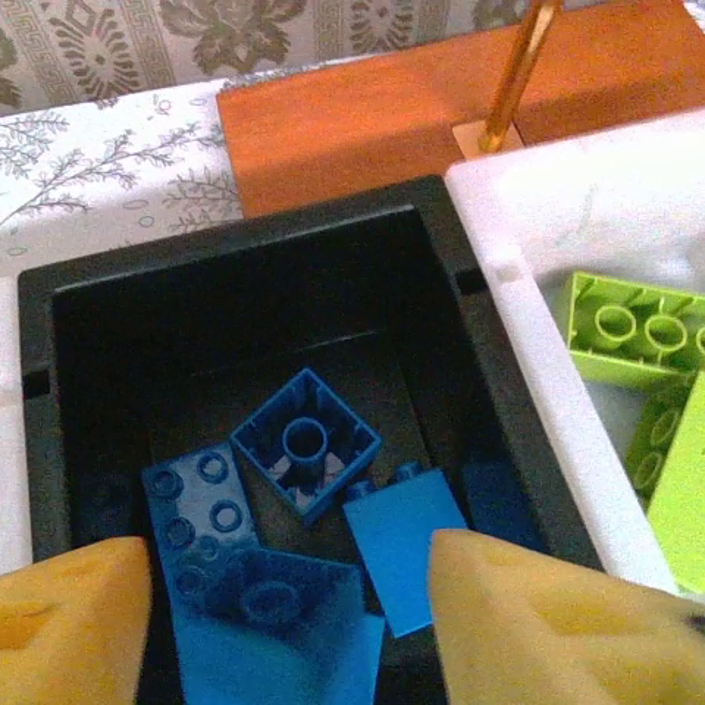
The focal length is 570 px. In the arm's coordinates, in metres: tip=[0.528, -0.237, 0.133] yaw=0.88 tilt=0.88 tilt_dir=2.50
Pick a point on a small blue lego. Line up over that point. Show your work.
Small blue lego: at (304, 439)
Where the gripper would land: (304, 583)
Offset right in the picture: about 0.001 m
Offset up in the picture: about 0.043 m
Picture right, in the arm's axes = (cos(yaw), sin(yaw)) = (cos(0.88), sin(0.88)) = (0.637, 0.771)
Picture up, in the arm's axes = (-sin(yaw), cos(yaw)) = (-0.771, 0.637)
Move = offset right * picture right + offset up * picture up = 0.001 * (0.637, 0.771) + 0.043 * (-0.771, 0.637) = (-0.033, 0.028) m
Goal = tip + move = (0.528, -0.237) + (-0.033, 0.028) = (0.495, -0.209) m
Distance to move = sqrt((-0.033)^2 + 0.028^2) = 0.043 m
Already lined up (within 0.02 m)? 0.043 >= 0.02, so no
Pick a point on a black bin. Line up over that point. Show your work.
Black bin: at (157, 341)
Where the gripper would land: (304, 583)
Offset right in the picture: about -0.044 m
Offset up in the picture: about 0.072 m
Picture right, in the arm's axes = (cos(yaw), sin(yaw)) = (cos(0.88), sin(0.88)) = (0.637, 0.771)
Picture up, in the arm's axes = (-sin(yaw), cos(yaw)) = (-0.771, 0.637)
Move = offset right * picture right + offset up * picture up = -0.044 * (0.637, 0.771) + 0.072 * (-0.771, 0.637) = (-0.084, 0.012) m
Goal = tip + move = (0.528, -0.237) + (-0.084, 0.012) = (0.444, -0.225) m
Distance to move = sqrt((-0.084)^2 + 0.012^2) = 0.085 m
Already lined up (within 0.02 m)? 0.085 >= 0.02, so no
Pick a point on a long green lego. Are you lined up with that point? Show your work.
Long green lego: at (633, 334)
Where the gripper would land: (304, 583)
Offset right in the picture: about 0.115 m
Offset up in the picture: about 0.078 m
Picture right, in the arm's axes = (cos(yaw), sin(yaw)) = (cos(0.88), sin(0.88)) = (0.637, 0.771)
Picture up, in the arm's axes = (-sin(yaw), cos(yaw)) = (-0.771, 0.637)
Move = offset right * picture right + offset up * picture up = 0.115 * (0.637, 0.771) + 0.078 * (-0.771, 0.637) = (0.013, 0.138) m
Goal = tip + move = (0.528, -0.237) + (0.013, 0.138) = (0.541, -0.099) m
Distance to move = sqrt(0.013^2 + 0.138^2) = 0.139 m
Lined up (within 0.02 m)? 0.139 >= 0.02, so no
